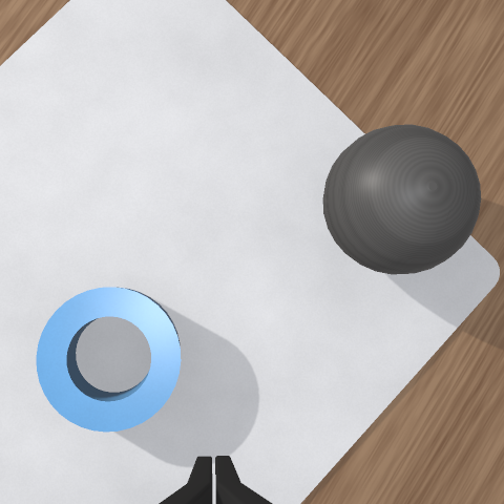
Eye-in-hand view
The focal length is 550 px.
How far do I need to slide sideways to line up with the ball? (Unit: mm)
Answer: 63 millimeters right
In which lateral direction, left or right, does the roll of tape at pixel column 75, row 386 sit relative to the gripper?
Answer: left
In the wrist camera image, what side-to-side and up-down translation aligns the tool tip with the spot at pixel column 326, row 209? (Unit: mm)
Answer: 43 millimeters right / 81 millimeters up
